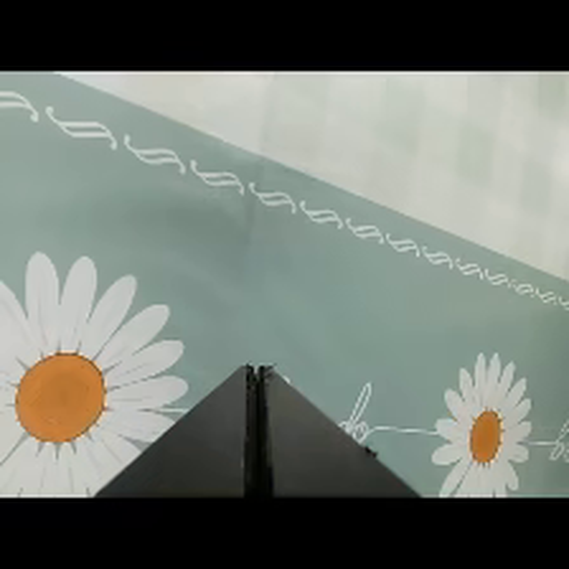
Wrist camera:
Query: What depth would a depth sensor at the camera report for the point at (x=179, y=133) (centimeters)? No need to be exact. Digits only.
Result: 29
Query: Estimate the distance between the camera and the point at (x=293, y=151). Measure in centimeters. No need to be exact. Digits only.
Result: 33
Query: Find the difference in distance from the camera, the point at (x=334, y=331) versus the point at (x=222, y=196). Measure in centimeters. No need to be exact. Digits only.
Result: 5
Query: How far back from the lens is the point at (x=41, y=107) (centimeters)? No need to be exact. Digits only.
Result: 25
